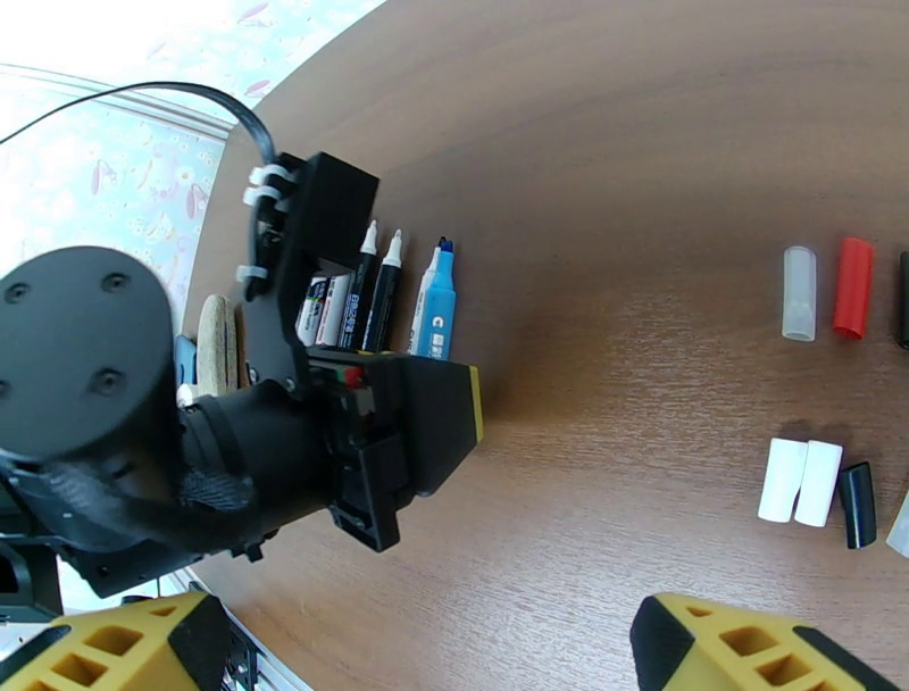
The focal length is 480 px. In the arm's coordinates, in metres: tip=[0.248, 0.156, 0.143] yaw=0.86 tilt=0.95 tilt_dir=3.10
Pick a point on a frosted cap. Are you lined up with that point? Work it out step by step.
Frosted cap: pixel (800, 263)
Going straight down, the gripper lands at: (649, 541)
Offset right in the image ~ 0.084 m
Offset up in the image ~ 0.104 m
Image right, in the arm's axes = (cos(yaw), sin(yaw)) = (cos(0.86), sin(0.86)) = (0.652, 0.758)
Image up, in the arm's axes = (-sin(yaw), cos(yaw)) = (-0.758, 0.652)
Move = offset right * image right + offset up * image up = 0.084 * (0.652, 0.758) + 0.104 * (-0.758, 0.652) = (-0.024, 0.131) m
New position = tip + move = (0.248, 0.156) + (-0.024, 0.131) = (0.224, 0.287) m
Distance to move = sqrt((-0.024)**2 + 0.131**2) = 0.133 m
Lined up (within 0.02 m)? 0.133 >= 0.02, so no
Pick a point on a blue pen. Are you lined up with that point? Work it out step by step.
Blue pen: pixel (440, 300)
Going straight down, the gripper lands at: (649, 541)
Offset right in the image ~ -0.109 m
Offset up in the image ~ 0.132 m
Image right, in the arm's axes = (cos(yaw), sin(yaw)) = (cos(0.86), sin(0.86)) = (0.652, 0.758)
Image up, in the arm's axes = (-sin(yaw), cos(yaw)) = (-0.758, 0.652)
Move = offset right * image right + offset up * image up = -0.109 * (0.652, 0.758) + 0.132 * (-0.758, 0.652) = (-0.171, 0.003) m
New position = tip + move = (0.248, 0.156) + (-0.171, 0.003) = (0.077, 0.159) m
Distance to move = sqrt((-0.171)**2 + 0.003**2) = 0.171 m
Lined up (within 0.02 m)? 0.171 >= 0.02, so no
